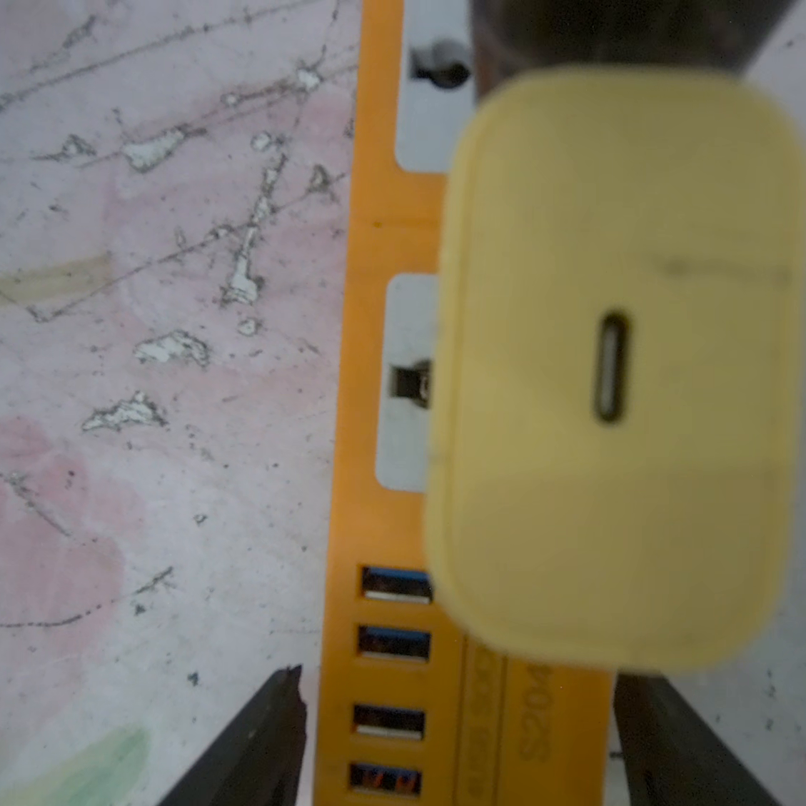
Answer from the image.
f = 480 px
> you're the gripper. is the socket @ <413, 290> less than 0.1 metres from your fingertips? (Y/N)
Y
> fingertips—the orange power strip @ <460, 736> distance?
approx 17 millimetres
